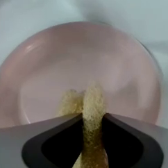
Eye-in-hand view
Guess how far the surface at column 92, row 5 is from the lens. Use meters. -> 0.164
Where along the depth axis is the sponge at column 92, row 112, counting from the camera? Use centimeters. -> 10.3
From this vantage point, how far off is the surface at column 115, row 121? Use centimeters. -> 8.9
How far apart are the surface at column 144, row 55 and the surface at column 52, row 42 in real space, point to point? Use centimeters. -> 17.3
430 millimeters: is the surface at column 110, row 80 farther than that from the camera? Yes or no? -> No
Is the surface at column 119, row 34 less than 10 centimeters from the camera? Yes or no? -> No
